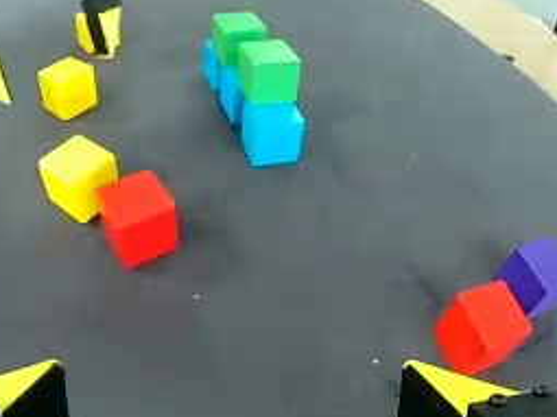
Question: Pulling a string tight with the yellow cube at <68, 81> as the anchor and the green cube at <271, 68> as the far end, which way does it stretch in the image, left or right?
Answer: right

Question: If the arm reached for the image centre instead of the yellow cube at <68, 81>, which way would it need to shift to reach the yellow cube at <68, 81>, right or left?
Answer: left

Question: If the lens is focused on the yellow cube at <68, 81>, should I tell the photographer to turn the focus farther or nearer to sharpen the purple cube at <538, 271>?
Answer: nearer

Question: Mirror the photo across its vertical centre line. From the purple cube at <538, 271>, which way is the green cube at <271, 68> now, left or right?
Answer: right

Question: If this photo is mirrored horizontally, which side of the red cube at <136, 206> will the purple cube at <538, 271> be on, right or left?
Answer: left

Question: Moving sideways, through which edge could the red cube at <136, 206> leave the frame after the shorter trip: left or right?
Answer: left

